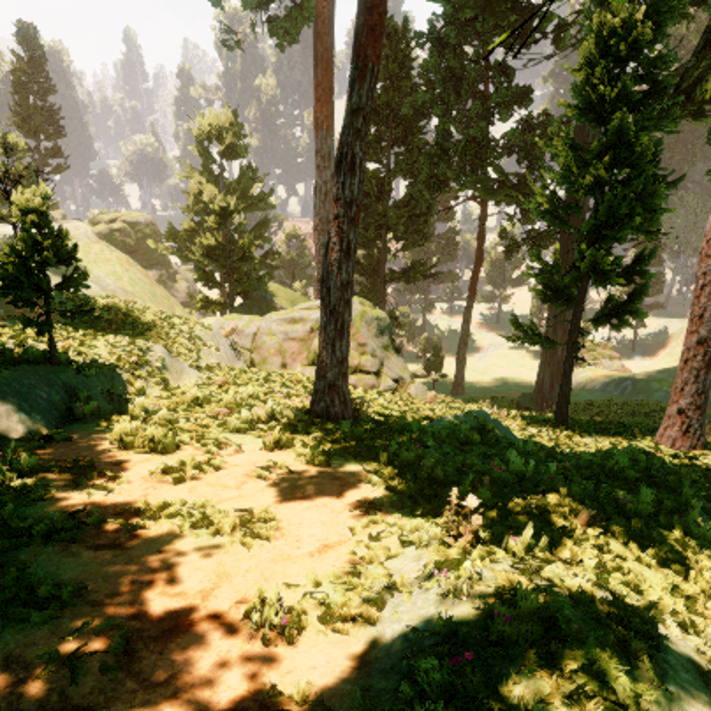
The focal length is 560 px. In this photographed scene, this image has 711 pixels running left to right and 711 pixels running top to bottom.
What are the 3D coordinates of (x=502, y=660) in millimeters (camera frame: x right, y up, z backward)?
(1160, -2410, -4254)

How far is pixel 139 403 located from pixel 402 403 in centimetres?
888

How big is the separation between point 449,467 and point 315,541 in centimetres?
373

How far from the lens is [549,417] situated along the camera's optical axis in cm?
2164

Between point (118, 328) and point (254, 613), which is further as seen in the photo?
point (118, 328)

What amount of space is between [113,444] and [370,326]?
582 inches

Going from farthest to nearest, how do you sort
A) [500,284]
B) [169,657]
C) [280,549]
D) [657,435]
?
[500,284]
[657,435]
[280,549]
[169,657]

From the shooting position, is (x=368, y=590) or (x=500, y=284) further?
(x=500, y=284)

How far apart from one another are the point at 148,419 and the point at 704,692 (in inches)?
423

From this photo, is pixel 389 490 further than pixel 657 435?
No

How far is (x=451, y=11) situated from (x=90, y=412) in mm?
31617

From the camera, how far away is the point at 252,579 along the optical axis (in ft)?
21.1

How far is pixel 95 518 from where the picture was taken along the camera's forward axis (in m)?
7.58

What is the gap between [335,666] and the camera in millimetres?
5021

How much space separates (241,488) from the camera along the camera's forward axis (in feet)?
29.6

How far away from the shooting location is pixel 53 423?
11.3 m

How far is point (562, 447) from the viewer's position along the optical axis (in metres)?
14.8

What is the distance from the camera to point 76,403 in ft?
39.0

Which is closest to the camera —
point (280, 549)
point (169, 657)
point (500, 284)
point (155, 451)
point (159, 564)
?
point (169, 657)

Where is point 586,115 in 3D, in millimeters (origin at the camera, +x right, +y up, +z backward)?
(7026, 7212, -17272)

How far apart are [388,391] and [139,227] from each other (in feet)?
140

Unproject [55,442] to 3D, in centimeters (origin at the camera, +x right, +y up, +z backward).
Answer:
(-539, -160, -1027)

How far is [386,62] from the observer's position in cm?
3750
